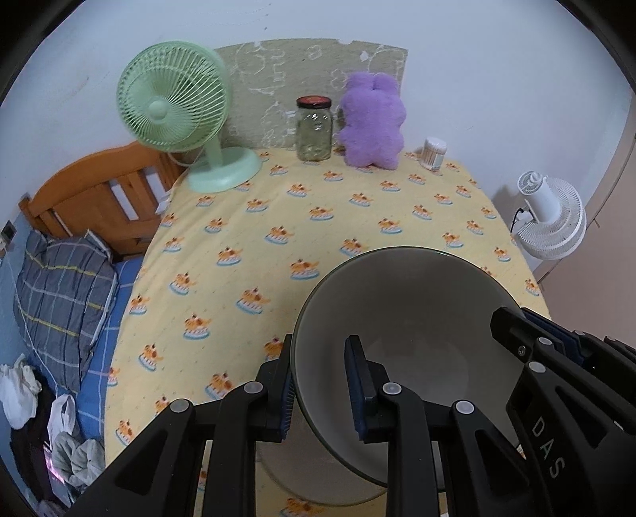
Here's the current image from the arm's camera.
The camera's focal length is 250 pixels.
### distance camera the grey bowl at (417,318)
I need it in centimeters. Number only.
14.1

### how far away is the small cotton-swab tub at (434,153) from the camera in this shot
I need it in centimeters. Number only.
46.8

### Depth order question: does the bed at (125,286) come after the green desk fan at (175,107) going away from the camera? (yes/no)
Yes.

### Depth check: which is nearer the camera, the point at (167,361) or the yellow tablecloth at (278,207)?
point at (167,361)

### Give me the range from the camera to the purple plush toy at (374,123). I need it in centimeters. Number only.
41.0

### What's the range from the camera to the point at (308,240)? I need it in centimeters. Number only.
36.5

### Depth to the point at (220,181), please. I need it in centimeters. Number only.
43.2

### What's the range from the camera to the point at (495,410)? I need it in centimeters. Number only.
9.3

